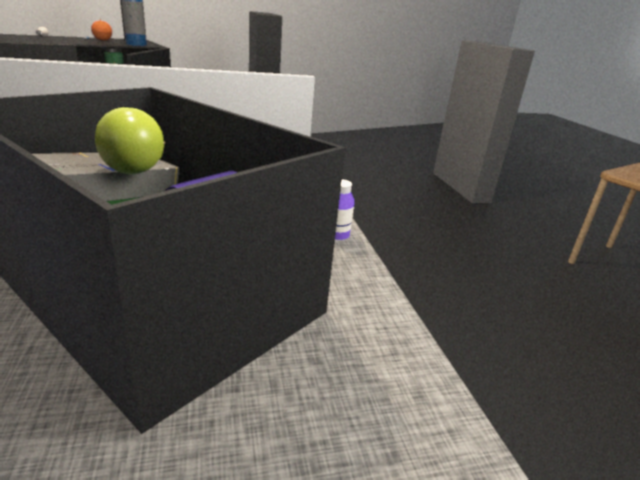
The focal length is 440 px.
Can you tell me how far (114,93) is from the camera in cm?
63.6

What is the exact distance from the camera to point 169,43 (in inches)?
117.96

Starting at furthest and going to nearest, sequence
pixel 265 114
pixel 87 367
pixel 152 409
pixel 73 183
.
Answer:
pixel 265 114, pixel 87 367, pixel 152 409, pixel 73 183

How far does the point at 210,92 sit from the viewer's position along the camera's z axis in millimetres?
1111

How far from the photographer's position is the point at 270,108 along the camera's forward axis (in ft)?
3.816

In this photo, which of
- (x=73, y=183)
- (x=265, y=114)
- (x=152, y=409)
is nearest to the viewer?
(x=73, y=183)

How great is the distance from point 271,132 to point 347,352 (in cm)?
27.6

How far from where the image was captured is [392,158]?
11.399 ft

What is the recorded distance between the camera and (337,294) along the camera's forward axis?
61.4 centimetres

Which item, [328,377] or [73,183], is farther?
[328,377]

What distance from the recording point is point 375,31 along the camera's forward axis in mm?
3863

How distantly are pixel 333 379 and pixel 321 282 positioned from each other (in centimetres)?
11.8

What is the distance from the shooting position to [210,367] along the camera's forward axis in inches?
17.09

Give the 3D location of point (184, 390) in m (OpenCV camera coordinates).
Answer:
(-0.128, 0.142, 0.417)

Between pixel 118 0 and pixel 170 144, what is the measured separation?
2.648 meters

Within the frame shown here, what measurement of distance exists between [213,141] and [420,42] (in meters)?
4.133

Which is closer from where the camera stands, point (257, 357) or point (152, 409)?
point (152, 409)

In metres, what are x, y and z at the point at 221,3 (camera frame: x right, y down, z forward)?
(-0.685, -1.646, 3.069)

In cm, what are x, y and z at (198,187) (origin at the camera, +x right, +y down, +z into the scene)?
(-9.4, -4.1, 34.3)

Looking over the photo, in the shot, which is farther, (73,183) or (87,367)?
(87,367)

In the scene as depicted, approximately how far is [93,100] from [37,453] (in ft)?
1.496

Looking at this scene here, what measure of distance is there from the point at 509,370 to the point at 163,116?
131.6cm

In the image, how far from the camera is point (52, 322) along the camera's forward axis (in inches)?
18.86
